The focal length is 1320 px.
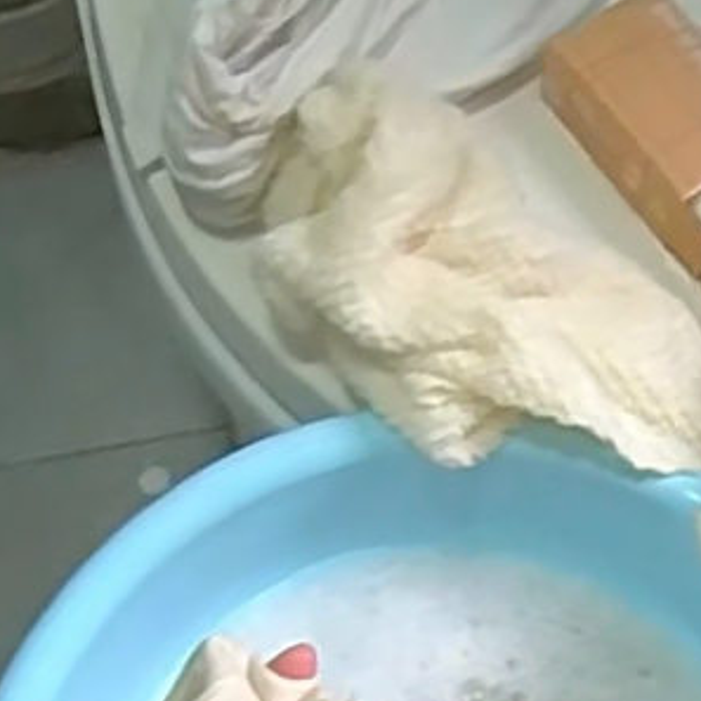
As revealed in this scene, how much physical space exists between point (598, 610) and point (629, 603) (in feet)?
0.044

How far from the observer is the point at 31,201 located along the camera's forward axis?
1.184 metres

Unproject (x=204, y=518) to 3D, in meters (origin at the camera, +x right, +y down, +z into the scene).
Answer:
(-0.057, 0.065, 0.516)

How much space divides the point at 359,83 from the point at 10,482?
0.575m

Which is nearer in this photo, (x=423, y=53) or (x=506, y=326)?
(x=506, y=326)

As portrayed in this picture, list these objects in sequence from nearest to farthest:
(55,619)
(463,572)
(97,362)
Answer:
1. (55,619)
2. (463,572)
3. (97,362)

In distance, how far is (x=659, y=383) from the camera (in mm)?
522

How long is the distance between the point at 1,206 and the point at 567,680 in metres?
0.781

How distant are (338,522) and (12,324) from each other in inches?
25.78

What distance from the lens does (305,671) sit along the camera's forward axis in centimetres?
40.8

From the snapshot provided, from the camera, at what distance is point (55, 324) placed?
1159 mm

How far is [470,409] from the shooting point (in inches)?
19.83

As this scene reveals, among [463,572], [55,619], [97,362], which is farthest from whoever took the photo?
[97,362]

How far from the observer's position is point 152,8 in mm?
636

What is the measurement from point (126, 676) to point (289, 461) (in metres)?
0.103

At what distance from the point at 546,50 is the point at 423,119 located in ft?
0.287

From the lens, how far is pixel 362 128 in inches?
20.99

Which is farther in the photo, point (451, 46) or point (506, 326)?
point (451, 46)

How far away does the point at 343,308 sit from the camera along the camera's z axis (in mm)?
500

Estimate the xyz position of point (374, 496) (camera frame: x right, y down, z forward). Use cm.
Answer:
(1.0, 6.2, 55.7)

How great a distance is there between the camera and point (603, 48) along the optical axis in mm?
579

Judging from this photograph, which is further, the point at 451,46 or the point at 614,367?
the point at 451,46

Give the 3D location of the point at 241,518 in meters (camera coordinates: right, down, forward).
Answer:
(-0.044, 0.068, 0.535)
